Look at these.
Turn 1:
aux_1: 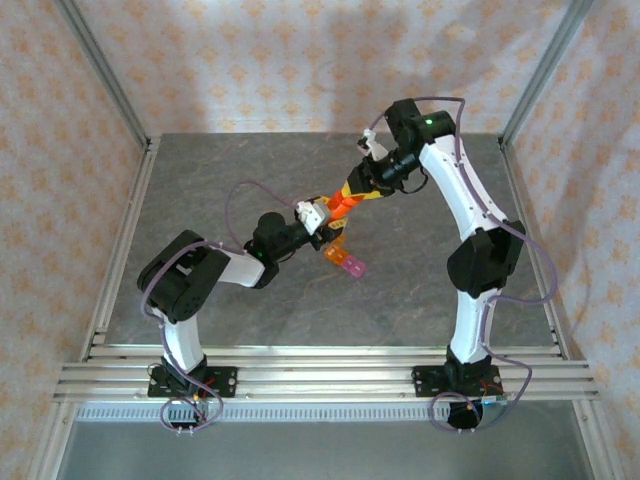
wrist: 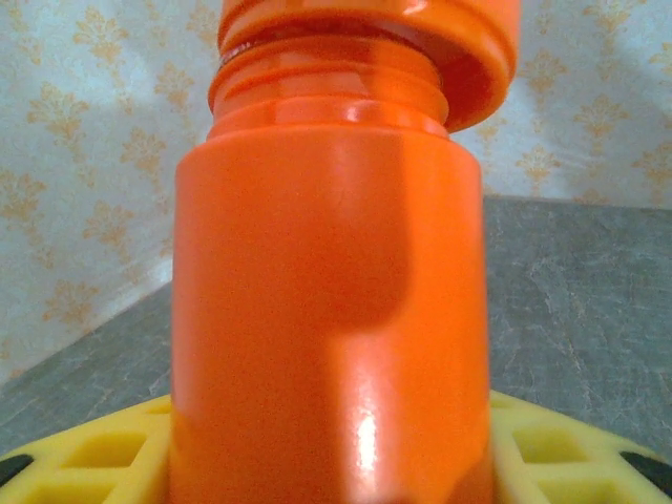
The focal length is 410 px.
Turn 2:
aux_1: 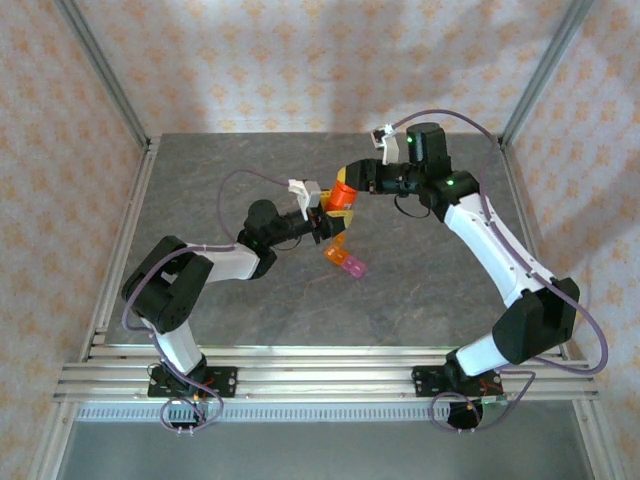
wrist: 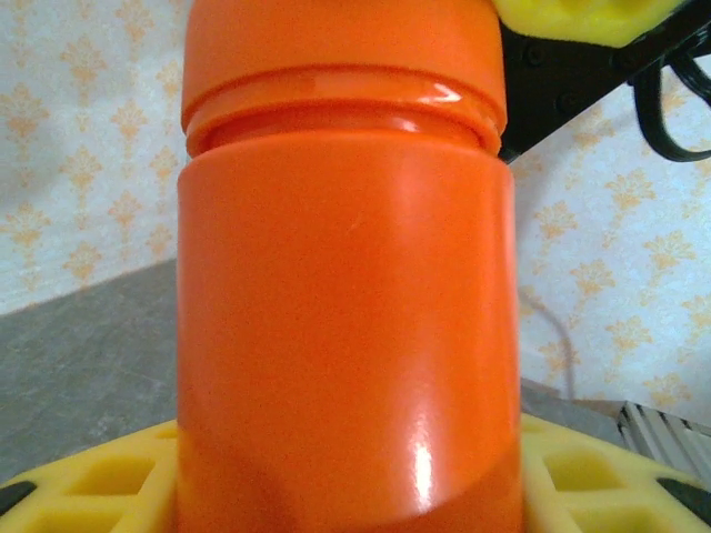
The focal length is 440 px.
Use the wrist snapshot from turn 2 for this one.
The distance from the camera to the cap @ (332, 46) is 0.050 metres.
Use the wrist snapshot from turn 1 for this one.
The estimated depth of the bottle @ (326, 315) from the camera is 0.051 metres.
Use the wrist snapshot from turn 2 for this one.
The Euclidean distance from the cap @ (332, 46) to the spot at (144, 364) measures 0.485 metres.
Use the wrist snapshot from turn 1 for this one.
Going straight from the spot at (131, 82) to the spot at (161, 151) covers 0.082 metres.
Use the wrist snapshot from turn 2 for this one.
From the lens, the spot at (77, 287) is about 0.581 metres away.
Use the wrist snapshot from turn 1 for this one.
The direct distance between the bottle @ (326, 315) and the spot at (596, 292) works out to 0.393 metres.
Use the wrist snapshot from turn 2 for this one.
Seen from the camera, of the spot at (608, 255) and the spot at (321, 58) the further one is the spot at (608, 255).
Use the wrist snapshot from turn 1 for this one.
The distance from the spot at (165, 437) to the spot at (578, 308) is 0.370 metres.
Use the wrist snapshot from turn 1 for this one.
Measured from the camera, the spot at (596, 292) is 0.363 metres away.
